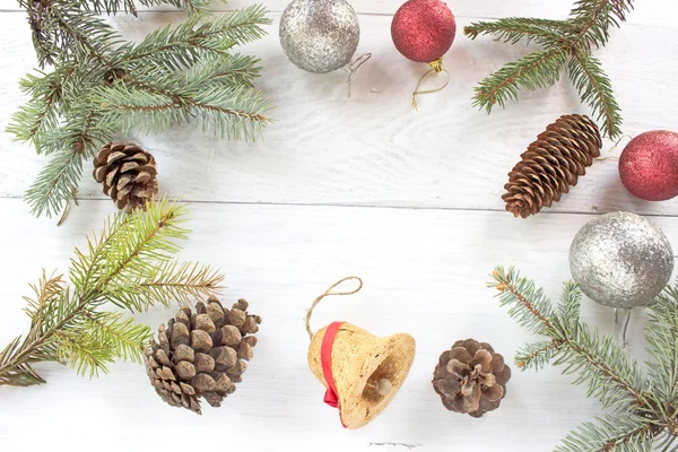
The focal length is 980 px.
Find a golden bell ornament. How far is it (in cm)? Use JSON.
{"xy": [357, 365], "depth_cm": 52.1}
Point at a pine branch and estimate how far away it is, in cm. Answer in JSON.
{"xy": [187, 109], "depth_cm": 56.9}
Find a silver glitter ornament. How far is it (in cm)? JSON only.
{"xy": [620, 260], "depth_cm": 53.5}
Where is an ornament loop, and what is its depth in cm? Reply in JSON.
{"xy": [331, 294], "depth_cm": 57.7}
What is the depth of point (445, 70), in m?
0.613
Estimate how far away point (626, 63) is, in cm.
61.4
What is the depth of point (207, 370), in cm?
54.4
